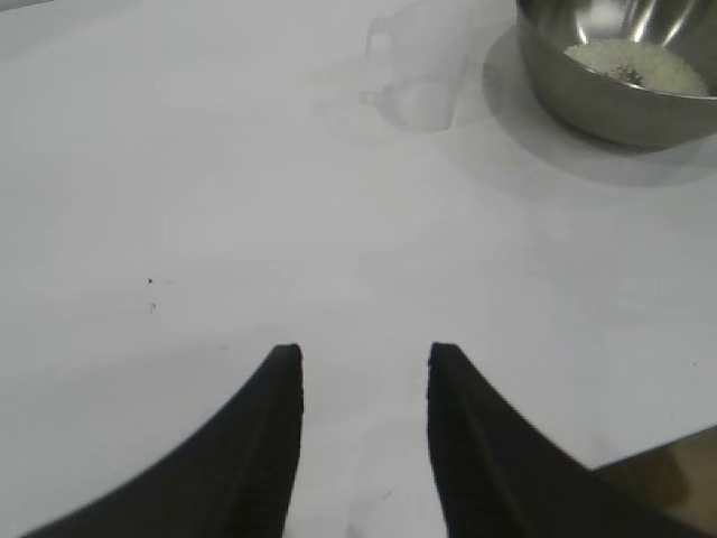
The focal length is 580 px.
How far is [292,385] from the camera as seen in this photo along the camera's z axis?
0.105 metres

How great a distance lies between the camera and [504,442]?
0.084 metres

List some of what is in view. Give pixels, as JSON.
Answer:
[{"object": "scoop", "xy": [417, 70]}]

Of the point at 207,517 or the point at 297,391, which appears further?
the point at 297,391

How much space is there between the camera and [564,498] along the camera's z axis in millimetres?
70

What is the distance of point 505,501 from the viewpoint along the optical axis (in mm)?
68

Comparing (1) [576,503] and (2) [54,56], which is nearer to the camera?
(1) [576,503]

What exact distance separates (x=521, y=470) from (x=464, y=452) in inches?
0.56

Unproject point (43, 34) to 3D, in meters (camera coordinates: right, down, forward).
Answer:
(-0.302, -0.206, 0.547)

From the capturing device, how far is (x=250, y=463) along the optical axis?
0.077 meters

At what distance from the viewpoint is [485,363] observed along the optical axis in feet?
1.157

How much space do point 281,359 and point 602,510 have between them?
0.206ft

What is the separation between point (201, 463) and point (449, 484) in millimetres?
46

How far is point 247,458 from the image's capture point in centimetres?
7.8

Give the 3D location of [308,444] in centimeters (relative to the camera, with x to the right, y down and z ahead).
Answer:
(-3.2, 10.8, 32.8)

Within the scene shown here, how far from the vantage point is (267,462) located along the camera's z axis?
0.086 m

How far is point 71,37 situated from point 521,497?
60.4 centimetres
